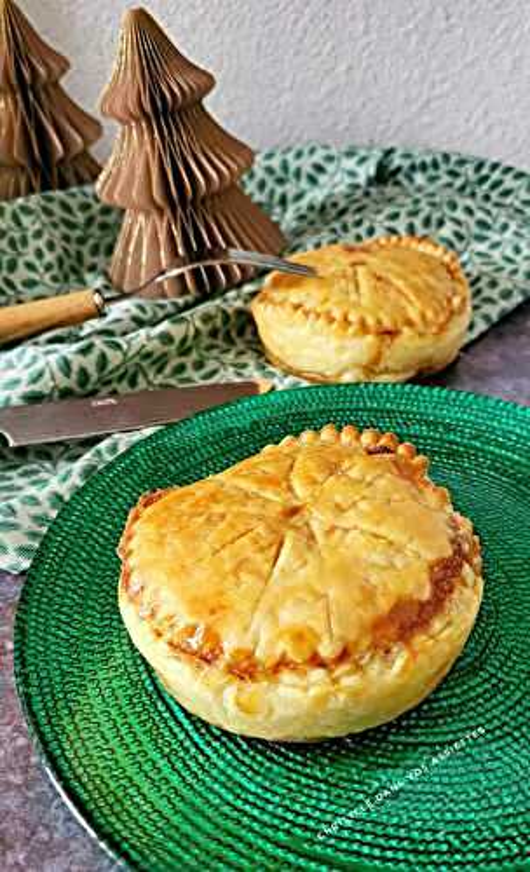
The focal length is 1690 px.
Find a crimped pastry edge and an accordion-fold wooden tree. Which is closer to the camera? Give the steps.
Crimped pastry edge: pixel (366, 445), depth ~ 58.6 cm
Accordion-fold wooden tree: pixel (175, 170), depth ~ 74.9 cm
Depths: 58.6 < 74.9
Closer: crimped pastry edge
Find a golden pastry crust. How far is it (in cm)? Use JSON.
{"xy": [304, 586], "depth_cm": 51.3}
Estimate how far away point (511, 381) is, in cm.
70.3
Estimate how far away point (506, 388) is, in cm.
69.9
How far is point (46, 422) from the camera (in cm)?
65.4
